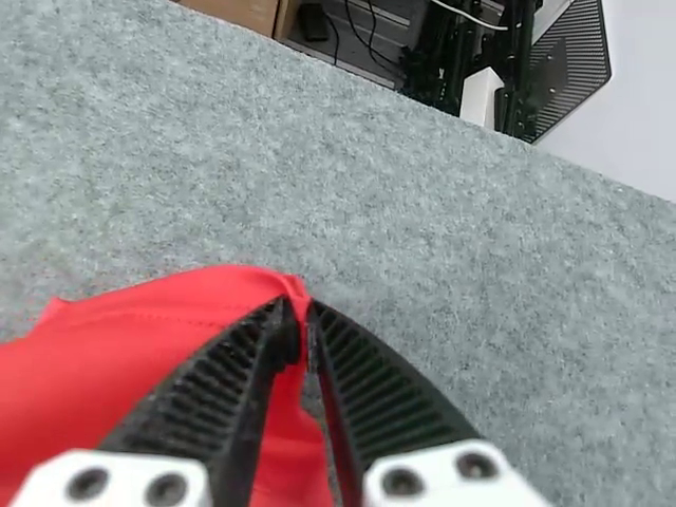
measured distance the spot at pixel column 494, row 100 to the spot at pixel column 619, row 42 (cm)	21.1
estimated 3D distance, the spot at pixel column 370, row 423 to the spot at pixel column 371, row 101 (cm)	17.8
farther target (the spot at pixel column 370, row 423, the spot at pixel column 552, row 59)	spot at pixel column 552, row 59
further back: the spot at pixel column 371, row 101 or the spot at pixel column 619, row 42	spot at pixel column 619, row 42
